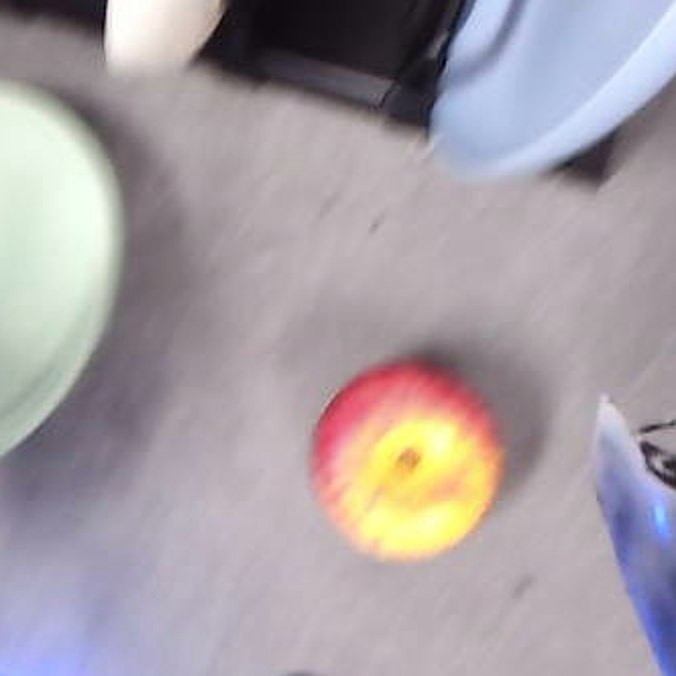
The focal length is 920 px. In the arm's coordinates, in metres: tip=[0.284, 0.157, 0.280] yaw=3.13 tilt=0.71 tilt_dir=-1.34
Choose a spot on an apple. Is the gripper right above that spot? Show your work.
Apple: pixel (408, 459)
Where the gripper would land: (405, 525)
Error right in the picture ≈ 0.006 m
Error up in the picture ≈ 0.020 m
Picture right, in the arm's axes = (cos(yaw), sin(yaw)) = (cos(3.13), sin(3.13)) = (-1.000, 0.012)
Picture up, in the arm's axes = (-sin(yaw), cos(yaw)) = (-0.012, -1.000)
Move = error right × picture right + error up × picture up = 0.006 × (-1.000, 0.012) + 0.020 × (-0.012, -1.000) = (-0.006, -0.020) m
Goal = tip + move = (0.284, 0.157) + (-0.006, -0.020) = (0.278, 0.137) m
Distance to move = √((-0.006)² + (-0.020)²) = 0.021 m
Lined up (within 0.02 m)? 0.021 ≥ 0.02, so no
